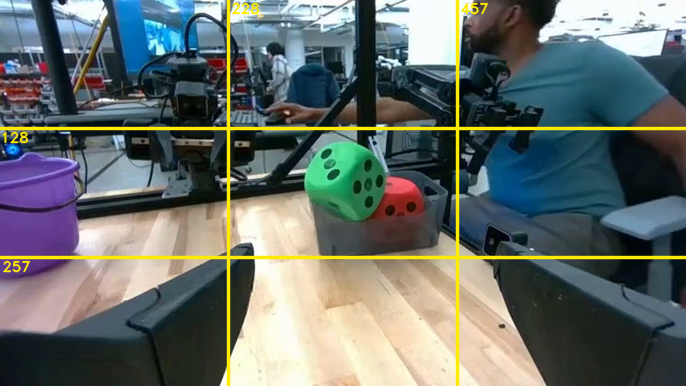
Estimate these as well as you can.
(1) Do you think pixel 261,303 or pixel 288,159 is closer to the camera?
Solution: pixel 261,303
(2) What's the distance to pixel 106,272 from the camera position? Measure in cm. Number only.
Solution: 46.5
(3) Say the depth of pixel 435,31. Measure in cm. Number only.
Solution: 360.1
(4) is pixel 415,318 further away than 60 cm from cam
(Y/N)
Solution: N.
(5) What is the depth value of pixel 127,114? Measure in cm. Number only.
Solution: 107.0
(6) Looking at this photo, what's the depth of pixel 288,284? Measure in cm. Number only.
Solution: 42.8
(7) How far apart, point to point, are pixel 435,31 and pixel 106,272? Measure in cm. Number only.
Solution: 383.8
